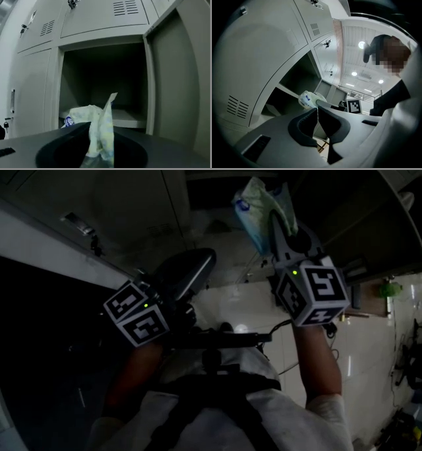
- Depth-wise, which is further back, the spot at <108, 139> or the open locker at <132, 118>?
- The open locker at <132, 118>.
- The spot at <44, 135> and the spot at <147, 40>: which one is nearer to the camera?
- Going with the spot at <44, 135>.
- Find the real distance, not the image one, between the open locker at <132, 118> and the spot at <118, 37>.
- It's about 22.5 centimeters.
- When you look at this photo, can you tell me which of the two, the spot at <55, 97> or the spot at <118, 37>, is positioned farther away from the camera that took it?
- Farther: the spot at <55, 97>
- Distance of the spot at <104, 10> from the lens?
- Approximately 22.0 centimeters.
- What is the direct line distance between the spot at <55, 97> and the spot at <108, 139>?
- 21.1 centimeters
